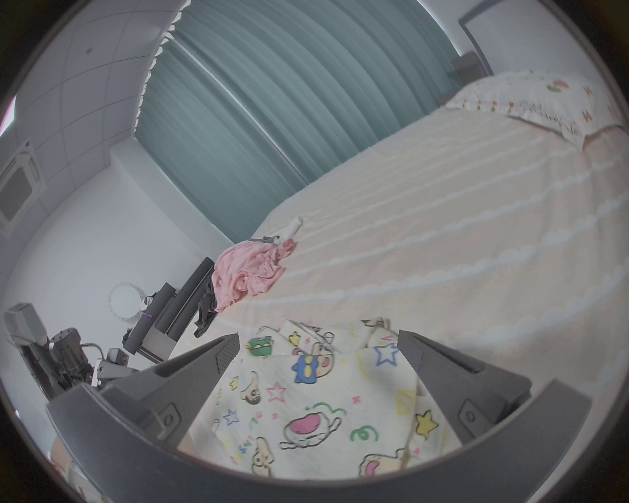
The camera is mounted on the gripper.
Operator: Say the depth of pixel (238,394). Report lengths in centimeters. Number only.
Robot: 18.2
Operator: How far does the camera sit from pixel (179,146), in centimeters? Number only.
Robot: 153.3
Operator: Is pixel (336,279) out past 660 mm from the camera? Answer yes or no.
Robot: no
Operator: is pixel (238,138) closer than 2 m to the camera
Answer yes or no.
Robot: yes
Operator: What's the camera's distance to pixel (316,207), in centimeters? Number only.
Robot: 69.5
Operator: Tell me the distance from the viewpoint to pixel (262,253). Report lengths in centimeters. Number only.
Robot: 53.7
